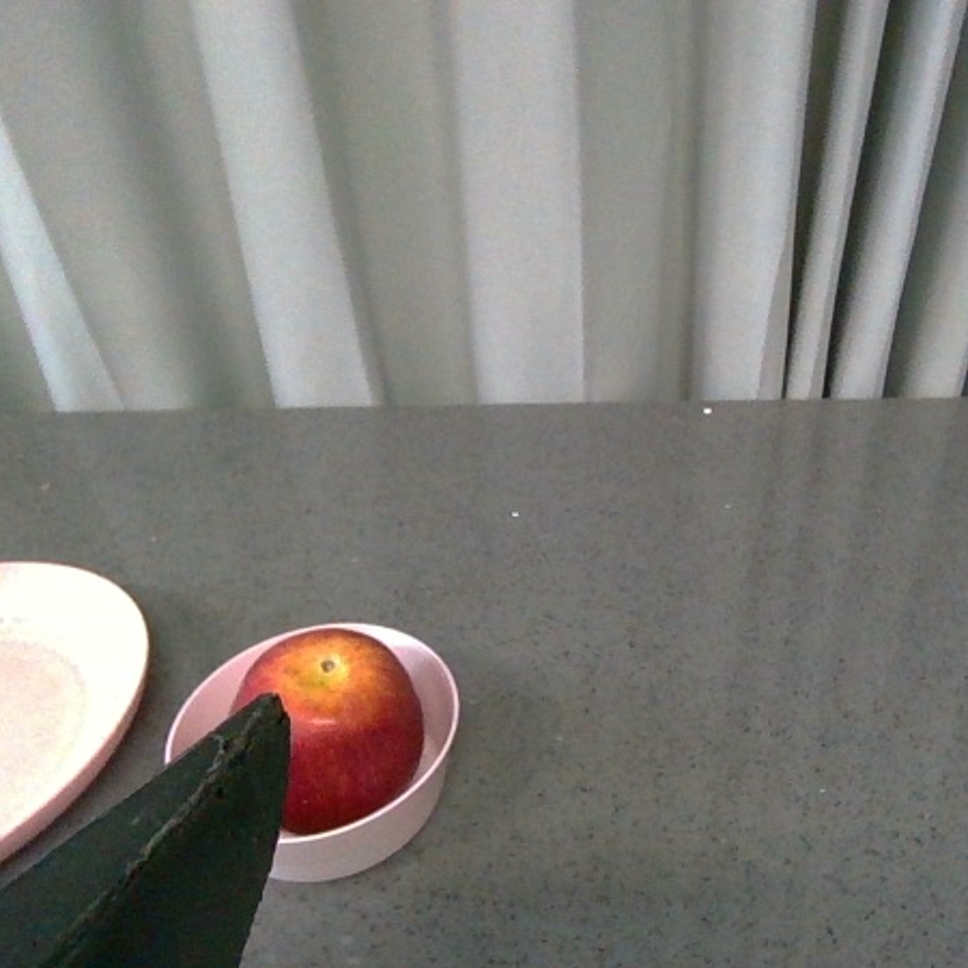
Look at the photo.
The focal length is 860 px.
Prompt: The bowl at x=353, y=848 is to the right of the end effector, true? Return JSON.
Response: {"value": false}

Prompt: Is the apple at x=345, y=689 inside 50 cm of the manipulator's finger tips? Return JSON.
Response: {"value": true}

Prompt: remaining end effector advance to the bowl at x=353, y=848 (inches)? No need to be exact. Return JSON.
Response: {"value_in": 6}

